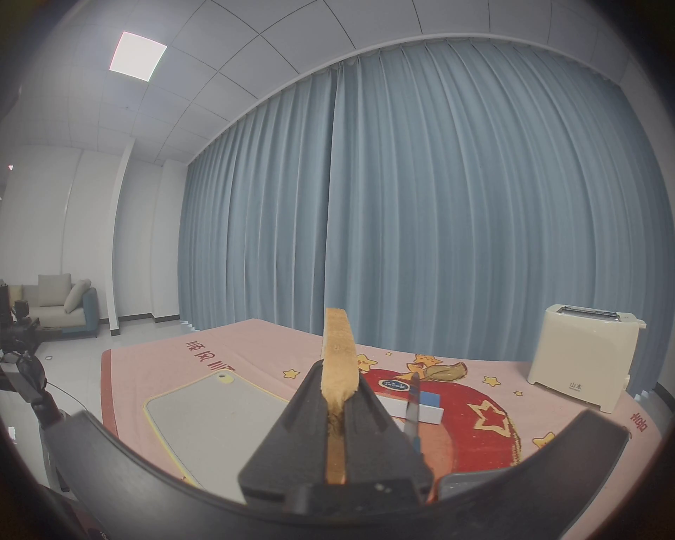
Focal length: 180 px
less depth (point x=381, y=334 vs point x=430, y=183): Point x=430, y=183.
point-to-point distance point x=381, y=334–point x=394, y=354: 22.7 in.
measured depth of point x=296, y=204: 48.1 in.
